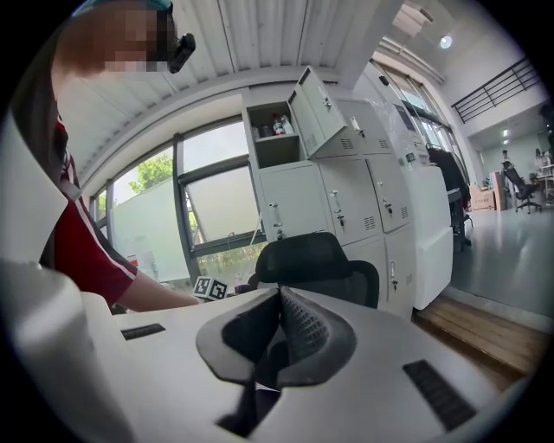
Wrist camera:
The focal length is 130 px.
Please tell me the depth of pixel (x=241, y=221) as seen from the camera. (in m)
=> Around 1.420m.
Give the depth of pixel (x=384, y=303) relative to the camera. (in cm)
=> I'd say 61.3cm.
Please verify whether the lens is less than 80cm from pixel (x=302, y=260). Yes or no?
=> Yes
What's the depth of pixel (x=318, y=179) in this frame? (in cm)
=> Pixel (x=318, y=179) sits about 60.7cm away.
